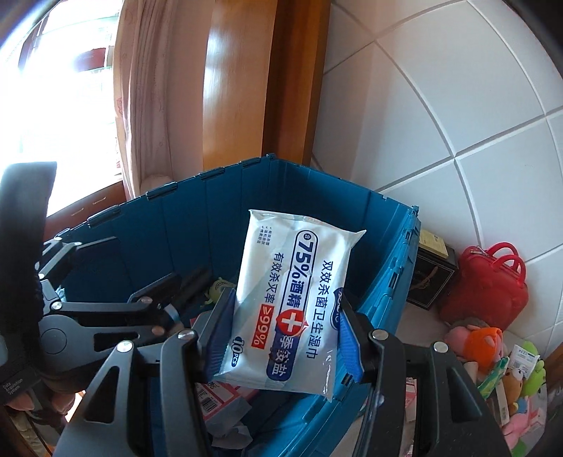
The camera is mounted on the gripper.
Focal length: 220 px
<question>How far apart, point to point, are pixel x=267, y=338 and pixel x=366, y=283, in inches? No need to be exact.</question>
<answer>Approx. 20 inches</answer>
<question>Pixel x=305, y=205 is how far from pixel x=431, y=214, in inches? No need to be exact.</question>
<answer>Approx. 15 inches</answer>
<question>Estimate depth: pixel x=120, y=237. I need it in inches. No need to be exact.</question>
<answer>Approx. 11 inches</answer>
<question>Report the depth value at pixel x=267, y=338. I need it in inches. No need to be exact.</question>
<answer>Approx. 4 inches</answer>
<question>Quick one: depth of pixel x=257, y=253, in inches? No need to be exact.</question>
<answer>Approx. 5 inches</answer>
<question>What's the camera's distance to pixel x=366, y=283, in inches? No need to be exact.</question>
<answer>Approx. 21 inches</answer>
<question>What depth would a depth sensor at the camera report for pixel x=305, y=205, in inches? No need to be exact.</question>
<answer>Approx. 22 inches</answer>
